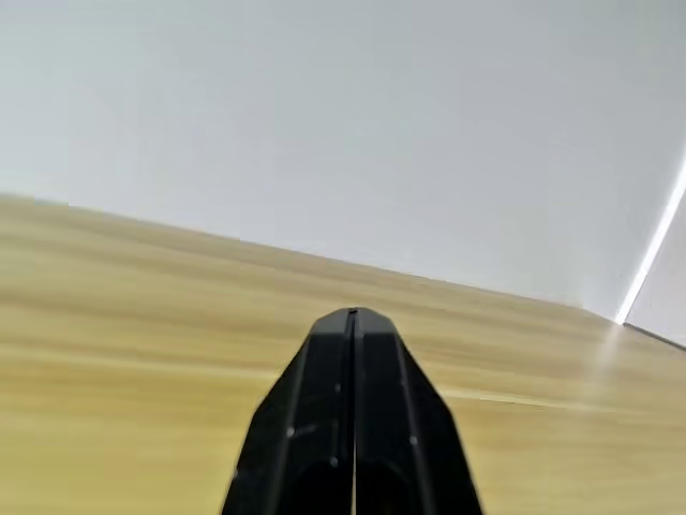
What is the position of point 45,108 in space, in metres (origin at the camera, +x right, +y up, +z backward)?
(-0.442, 0.249, -0.467)

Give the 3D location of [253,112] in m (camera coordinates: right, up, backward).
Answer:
(-0.159, 0.281, -0.545)

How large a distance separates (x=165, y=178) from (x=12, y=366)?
0.44 m

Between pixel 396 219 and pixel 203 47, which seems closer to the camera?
pixel 203 47

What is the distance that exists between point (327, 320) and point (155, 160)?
59.3 centimetres

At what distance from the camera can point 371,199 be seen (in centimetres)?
63.4

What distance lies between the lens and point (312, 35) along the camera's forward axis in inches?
20.32

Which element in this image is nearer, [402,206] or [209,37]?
[209,37]

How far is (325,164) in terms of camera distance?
0.60 metres

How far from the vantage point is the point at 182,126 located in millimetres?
533

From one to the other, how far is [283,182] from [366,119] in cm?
18.8

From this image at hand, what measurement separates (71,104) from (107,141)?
2.45 inches

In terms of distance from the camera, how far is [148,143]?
1.737 ft

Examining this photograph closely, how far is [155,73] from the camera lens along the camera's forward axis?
48.9cm

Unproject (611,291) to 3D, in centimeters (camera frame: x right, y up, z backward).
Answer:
(65.9, -2.9, -81.3)

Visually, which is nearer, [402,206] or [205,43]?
[205,43]

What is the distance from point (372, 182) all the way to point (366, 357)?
1.943ft

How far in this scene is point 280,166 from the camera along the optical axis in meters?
0.59

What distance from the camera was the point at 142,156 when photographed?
53.3 centimetres

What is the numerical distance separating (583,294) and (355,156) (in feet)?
2.15

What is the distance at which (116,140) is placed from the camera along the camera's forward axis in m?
0.51
